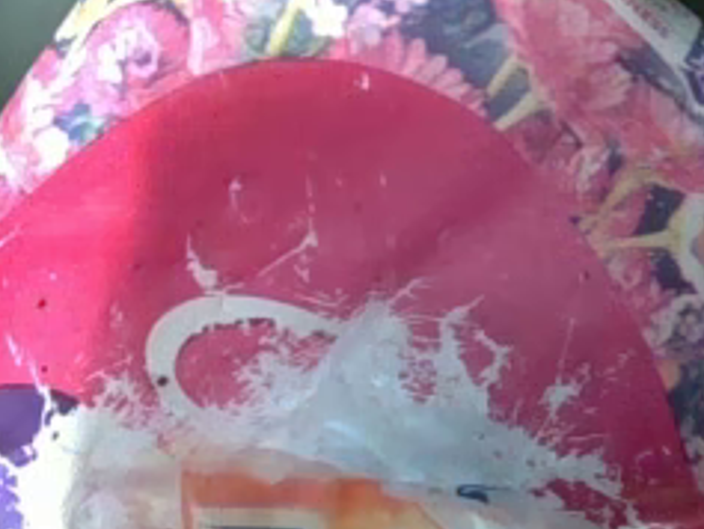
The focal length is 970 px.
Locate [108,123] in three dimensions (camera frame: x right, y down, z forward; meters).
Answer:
(-0.022, -0.012, 0.088)

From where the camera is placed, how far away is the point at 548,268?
0.279 ft

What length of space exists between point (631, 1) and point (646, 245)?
22 millimetres

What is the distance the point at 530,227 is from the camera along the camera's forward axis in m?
0.085

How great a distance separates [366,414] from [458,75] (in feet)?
0.100

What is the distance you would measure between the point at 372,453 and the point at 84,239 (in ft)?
0.106

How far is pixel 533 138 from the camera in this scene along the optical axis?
3.33 inches

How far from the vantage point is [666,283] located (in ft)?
0.283

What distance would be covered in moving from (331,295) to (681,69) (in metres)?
0.038

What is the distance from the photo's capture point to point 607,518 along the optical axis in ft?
0.290

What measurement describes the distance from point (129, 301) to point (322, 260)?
0.059 feet

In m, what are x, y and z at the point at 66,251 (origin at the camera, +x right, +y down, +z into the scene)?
(-0.026, -0.001, 0.089)

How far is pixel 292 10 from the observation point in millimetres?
85

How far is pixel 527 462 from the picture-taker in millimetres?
87

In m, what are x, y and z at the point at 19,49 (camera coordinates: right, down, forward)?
(-0.049, -0.032, 0.146)

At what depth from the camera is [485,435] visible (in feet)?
0.281

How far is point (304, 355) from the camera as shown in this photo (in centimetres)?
8.5

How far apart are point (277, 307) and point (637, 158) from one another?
0.034 m
